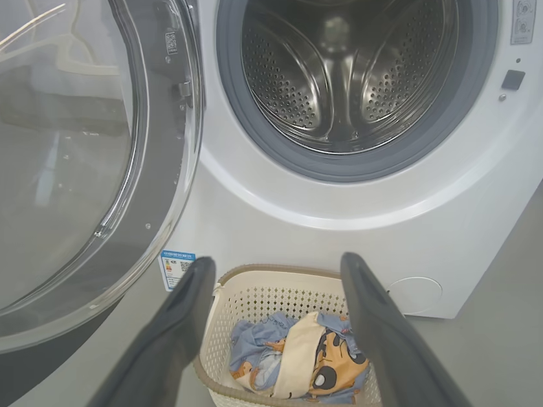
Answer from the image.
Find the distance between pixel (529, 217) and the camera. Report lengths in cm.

92.4

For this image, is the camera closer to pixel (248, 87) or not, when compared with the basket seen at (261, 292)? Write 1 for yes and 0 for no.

1

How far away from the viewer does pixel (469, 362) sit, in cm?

53.7

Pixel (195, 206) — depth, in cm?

48.8

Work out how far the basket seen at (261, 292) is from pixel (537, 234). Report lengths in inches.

33.0

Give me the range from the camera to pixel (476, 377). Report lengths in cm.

51.6

